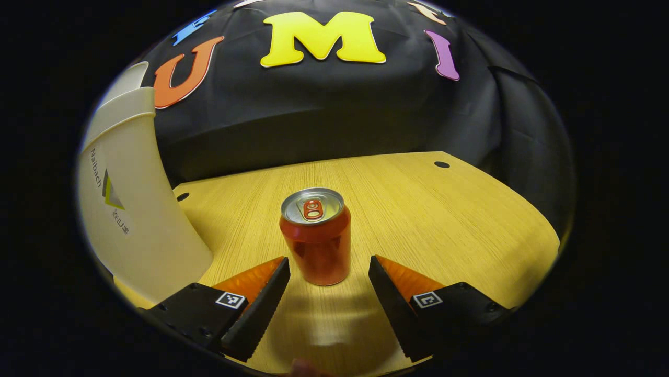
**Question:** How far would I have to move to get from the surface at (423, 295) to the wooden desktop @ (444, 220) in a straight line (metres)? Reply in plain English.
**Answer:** I'd say 0.216 m.

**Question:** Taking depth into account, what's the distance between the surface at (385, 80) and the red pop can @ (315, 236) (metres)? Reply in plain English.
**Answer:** I'd say 0.485 m.

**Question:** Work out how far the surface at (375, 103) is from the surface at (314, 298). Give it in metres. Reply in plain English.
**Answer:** Estimated: 0.506 m.

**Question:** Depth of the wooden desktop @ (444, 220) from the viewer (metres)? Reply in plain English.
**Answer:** 0.234 m or so.

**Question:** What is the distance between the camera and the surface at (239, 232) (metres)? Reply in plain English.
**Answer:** Looks like 0.251 m.

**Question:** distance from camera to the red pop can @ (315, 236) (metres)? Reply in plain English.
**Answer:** It's 0.123 m away.

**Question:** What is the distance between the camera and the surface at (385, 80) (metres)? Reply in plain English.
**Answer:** The depth is 0.352 m.

